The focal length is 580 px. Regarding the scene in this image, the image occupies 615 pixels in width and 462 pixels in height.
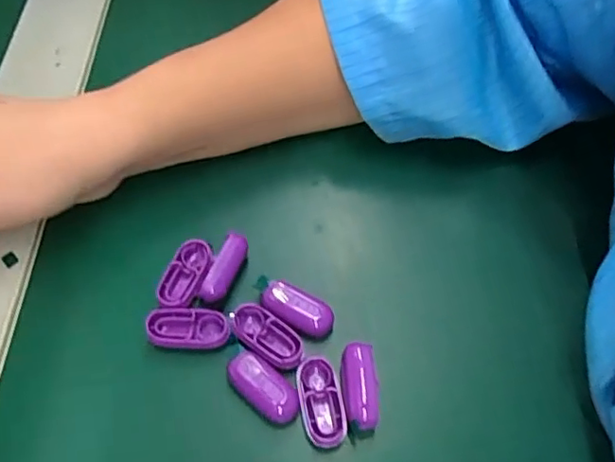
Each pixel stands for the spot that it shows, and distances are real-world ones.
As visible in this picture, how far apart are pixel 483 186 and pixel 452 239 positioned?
3.0 cm

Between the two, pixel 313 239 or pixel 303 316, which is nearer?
pixel 303 316

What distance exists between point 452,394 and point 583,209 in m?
0.11

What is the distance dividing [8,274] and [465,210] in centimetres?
22.0

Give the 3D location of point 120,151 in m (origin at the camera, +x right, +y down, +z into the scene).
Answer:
(-0.080, -0.034, 0.248)

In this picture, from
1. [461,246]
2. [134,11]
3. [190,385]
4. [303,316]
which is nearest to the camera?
[303,316]

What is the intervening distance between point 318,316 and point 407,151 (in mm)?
104

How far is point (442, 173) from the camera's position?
0.30 m

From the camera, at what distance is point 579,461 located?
262mm

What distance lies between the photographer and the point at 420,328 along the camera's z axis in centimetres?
29.6

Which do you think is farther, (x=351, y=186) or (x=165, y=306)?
(x=351, y=186)

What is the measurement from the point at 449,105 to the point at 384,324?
11.3cm

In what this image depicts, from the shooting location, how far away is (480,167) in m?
0.29

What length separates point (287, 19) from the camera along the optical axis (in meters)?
0.28

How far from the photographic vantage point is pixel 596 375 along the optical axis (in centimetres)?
21.6

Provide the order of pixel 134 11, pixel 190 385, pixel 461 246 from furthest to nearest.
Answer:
pixel 134 11 > pixel 461 246 > pixel 190 385

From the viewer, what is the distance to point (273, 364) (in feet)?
0.77

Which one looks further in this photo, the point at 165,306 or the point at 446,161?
the point at 446,161

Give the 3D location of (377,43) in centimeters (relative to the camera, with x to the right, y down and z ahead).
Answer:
(3.1, -8.4, 25.9)

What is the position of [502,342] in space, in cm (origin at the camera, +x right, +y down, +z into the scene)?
(9.7, 5.5, 28.8)

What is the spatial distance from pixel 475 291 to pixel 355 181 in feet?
0.27

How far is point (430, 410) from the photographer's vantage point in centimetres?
28.7

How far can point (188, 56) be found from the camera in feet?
0.88
